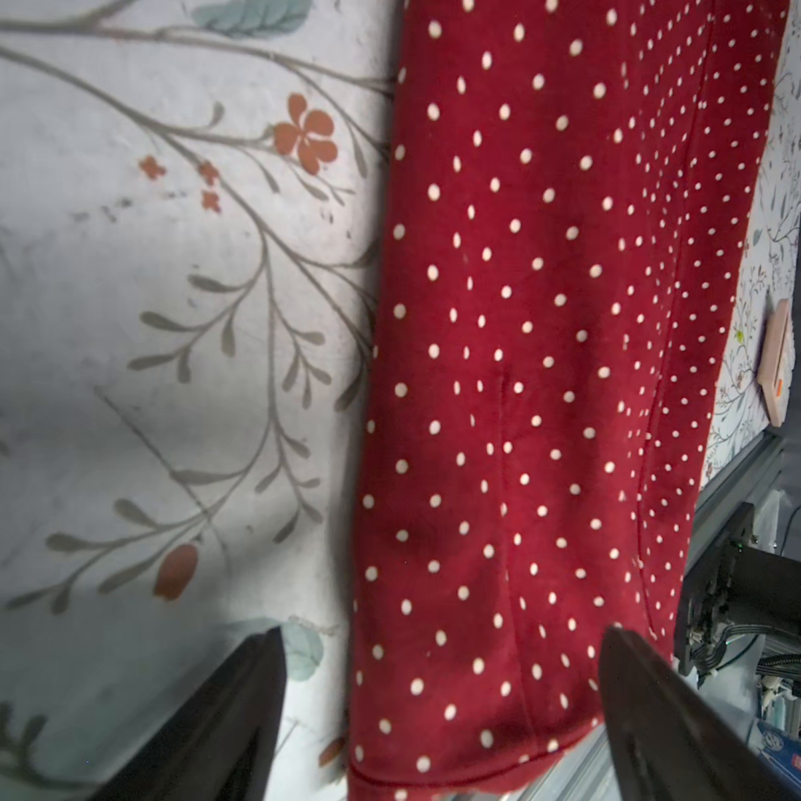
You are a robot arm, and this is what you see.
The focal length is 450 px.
How much do the fingers need to go left or right to get in line with the polka-dot skirt at (525, 346)?
Answer:
right by 2.9 centimetres
Identify whether the end effector should move up or down in the wrist image to point at the polka-dot skirt at (525, 346).
Answer:
up
How far away does the polka-dot skirt at (525, 346) sit from the point where this was shot?
Answer:
14.4 centimetres
